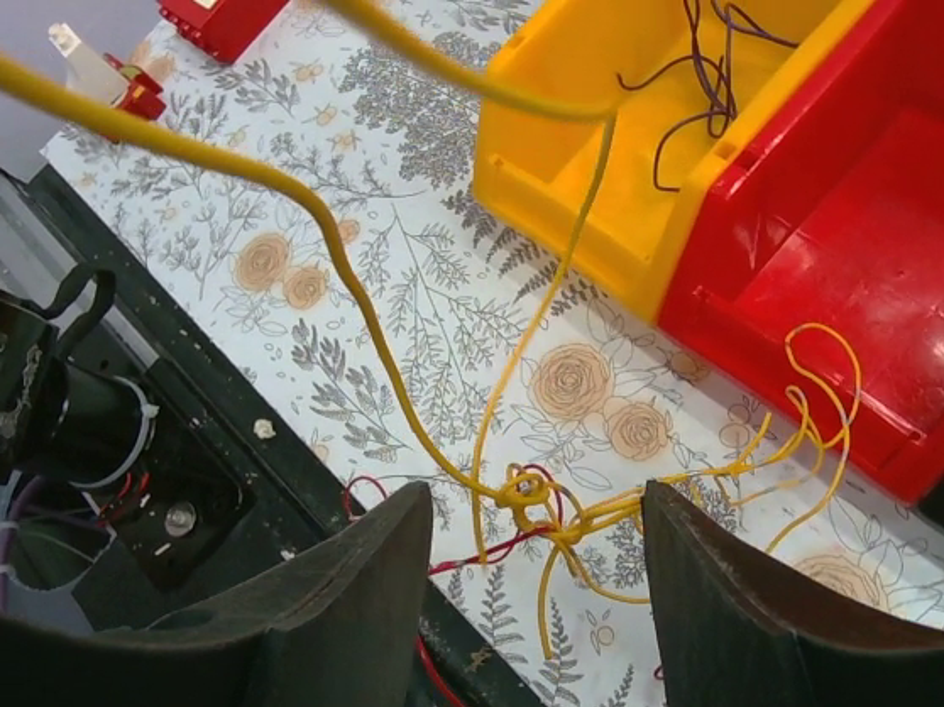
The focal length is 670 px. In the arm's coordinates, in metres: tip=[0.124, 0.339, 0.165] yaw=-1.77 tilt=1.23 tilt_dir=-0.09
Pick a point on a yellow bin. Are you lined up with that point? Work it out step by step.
Yellow bin: at (559, 68)
Going straight down, the gripper lands at: (644, 571)
Offset right in the picture ≈ -0.017 m
Offset up in the picture ≈ 0.223 m
Picture right, in the arm's axes = (cos(yaw), sin(yaw)) = (cos(-1.77), sin(-1.77)) = (-0.198, -0.980)
Picture up, in the arm's axes = (-sin(yaw), cos(yaw)) = (0.980, -0.198)
Move = offset right × picture right + offset up × picture up = -0.017 × (-0.198, -0.980) + 0.223 × (0.980, -0.198) = (0.222, -0.027) m
New position = tip + move = (0.124, 0.339) + (0.222, -0.027) = (0.346, 0.312) m
Length of the move = √(0.222² + (-0.027)²) = 0.224 m
Lined up (within 0.02 m)? 0.224 ≥ 0.02, so no
